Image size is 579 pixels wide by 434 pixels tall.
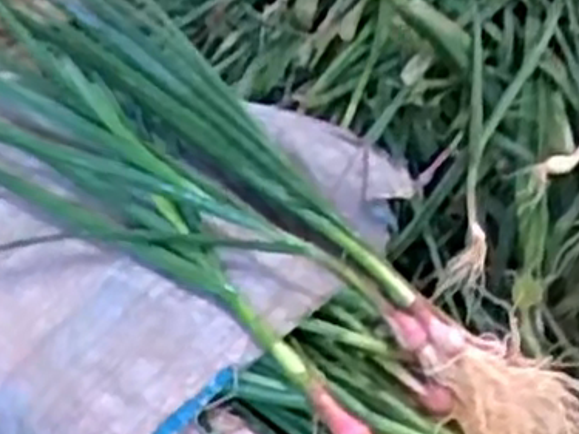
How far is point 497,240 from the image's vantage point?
708 mm

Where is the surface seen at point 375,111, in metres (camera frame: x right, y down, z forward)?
(0.062, -0.077, 0.782)

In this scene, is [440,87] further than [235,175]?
Yes

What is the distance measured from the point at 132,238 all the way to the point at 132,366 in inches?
3.36

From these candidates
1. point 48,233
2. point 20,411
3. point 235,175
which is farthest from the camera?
point 235,175

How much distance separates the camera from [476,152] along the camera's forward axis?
29.69 inches

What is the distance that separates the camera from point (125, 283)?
0.579 metres

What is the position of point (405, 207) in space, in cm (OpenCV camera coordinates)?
(7.8, -0.5, 71.5)

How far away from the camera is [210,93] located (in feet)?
2.183

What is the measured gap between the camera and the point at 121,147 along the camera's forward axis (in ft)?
2.051

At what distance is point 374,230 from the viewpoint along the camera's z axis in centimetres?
69.8

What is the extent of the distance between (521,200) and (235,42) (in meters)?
0.256

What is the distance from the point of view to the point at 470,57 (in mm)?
756

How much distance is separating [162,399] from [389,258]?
0.212m

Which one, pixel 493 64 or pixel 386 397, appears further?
pixel 493 64

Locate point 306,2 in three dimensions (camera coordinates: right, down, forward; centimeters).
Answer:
(1.1, -16.8, 82.6)

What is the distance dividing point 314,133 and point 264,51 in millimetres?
115

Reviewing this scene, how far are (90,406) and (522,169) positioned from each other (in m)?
0.365

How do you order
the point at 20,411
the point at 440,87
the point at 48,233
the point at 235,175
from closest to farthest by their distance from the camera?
the point at 20,411 < the point at 48,233 < the point at 235,175 < the point at 440,87

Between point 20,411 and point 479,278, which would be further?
point 479,278

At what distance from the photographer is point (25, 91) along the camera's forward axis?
647 mm

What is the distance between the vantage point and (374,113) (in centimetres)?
78.3

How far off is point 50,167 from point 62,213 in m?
0.040
